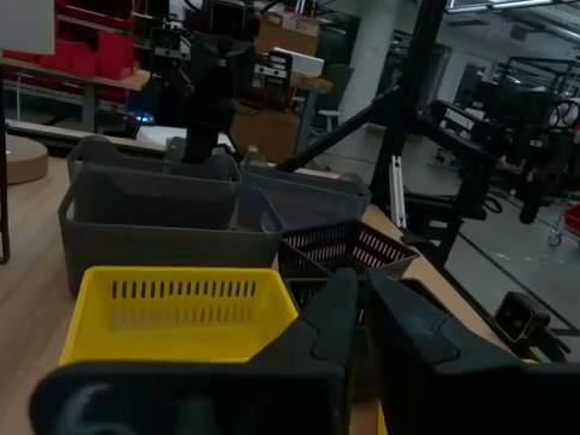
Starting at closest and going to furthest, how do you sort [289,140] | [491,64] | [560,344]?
[560,344], [289,140], [491,64]

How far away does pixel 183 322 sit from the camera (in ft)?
1.163

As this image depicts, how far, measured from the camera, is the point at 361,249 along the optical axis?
0.537 m

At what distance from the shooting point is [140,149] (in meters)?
0.776

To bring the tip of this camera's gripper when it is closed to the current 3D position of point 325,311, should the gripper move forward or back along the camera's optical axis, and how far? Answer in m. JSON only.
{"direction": "back", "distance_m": 0.031}

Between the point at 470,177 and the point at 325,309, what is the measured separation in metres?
0.780

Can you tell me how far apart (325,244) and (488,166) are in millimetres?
434

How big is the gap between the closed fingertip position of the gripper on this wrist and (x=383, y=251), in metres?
0.420

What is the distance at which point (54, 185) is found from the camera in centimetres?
58.8

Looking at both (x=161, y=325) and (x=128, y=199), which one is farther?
(x=128, y=199)

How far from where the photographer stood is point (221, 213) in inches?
18.19

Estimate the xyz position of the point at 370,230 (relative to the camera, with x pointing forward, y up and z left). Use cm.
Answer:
(52.9, -1.7, -11.1)

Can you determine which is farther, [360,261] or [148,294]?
[360,261]

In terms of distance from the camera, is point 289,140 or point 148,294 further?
point 289,140

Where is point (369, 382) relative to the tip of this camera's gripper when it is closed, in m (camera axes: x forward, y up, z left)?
(0.220, -0.121, -0.047)

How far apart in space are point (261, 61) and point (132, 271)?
351mm

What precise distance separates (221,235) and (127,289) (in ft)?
0.289

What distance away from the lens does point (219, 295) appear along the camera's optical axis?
0.356m

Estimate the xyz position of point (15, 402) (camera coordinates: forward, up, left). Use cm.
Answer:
(26.5, -11.8, 17.4)

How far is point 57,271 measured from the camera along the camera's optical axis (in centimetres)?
40.2

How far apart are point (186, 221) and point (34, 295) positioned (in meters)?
0.155

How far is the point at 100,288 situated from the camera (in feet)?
1.044

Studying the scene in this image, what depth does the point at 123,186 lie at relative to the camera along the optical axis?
0.425 metres

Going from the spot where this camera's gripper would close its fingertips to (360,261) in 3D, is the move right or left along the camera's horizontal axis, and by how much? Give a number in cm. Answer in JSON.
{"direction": "right", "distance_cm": 7.8}

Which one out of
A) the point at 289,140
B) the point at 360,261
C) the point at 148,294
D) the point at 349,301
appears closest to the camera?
the point at 349,301

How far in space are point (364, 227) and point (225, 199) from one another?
0.196m

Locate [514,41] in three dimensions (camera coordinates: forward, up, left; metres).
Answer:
(3.709, 1.770, -2.249)
